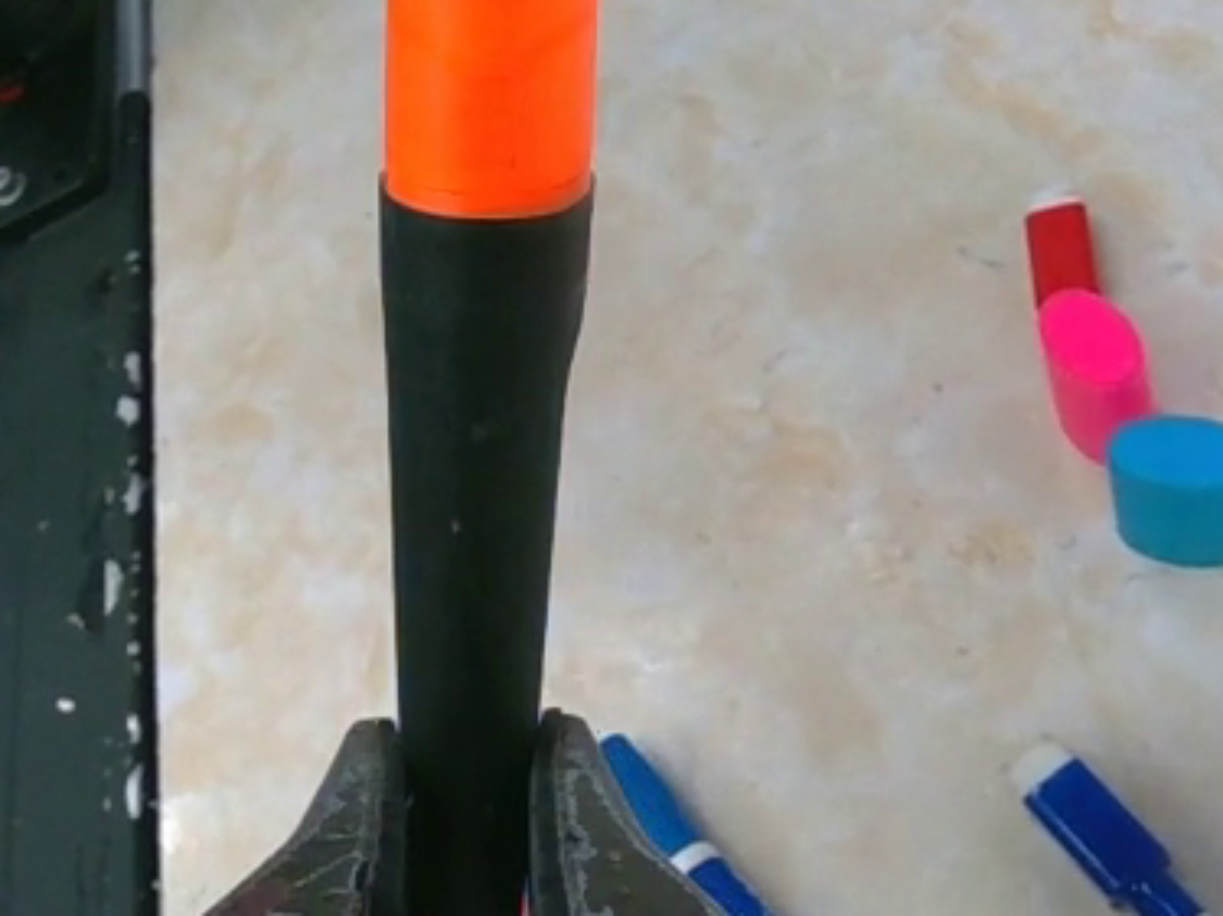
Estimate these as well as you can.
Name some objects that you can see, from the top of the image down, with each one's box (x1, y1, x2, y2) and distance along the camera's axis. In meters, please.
- red cap: [1024, 199, 1102, 306]; 0.299 m
- pink cap: [1037, 290, 1155, 463]; 0.263 m
- blue cap: [600, 733, 701, 857]; 0.286 m

